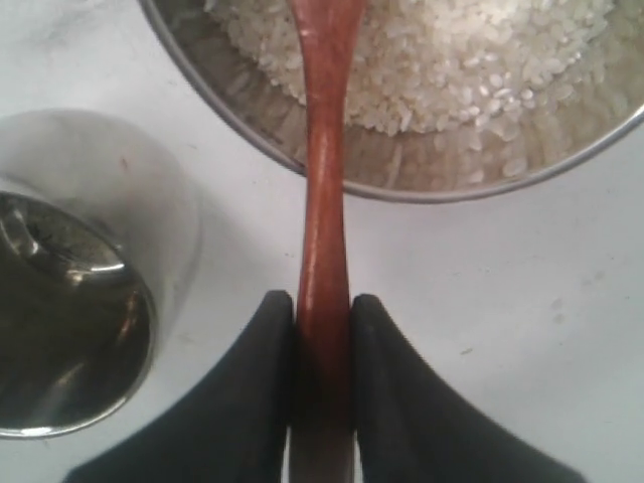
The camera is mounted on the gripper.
Looking at this photo, would you say pixel (507,266) is nearer to the camera than the rice near (473,71)?
no
Looking at this photo, would you say pixel (613,31) is nearer to the camera than the spoon near (325,151)?
no
Looking at this photo, would you say pixel (318,255) is nearer to the camera than pixel (537,325)?
yes
Looking at this photo, would you say pixel (137,258) is nearer to the camera than pixel (516,20)?
yes
how far away is pixel (407,83) from the camera in this shot
0.136 metres
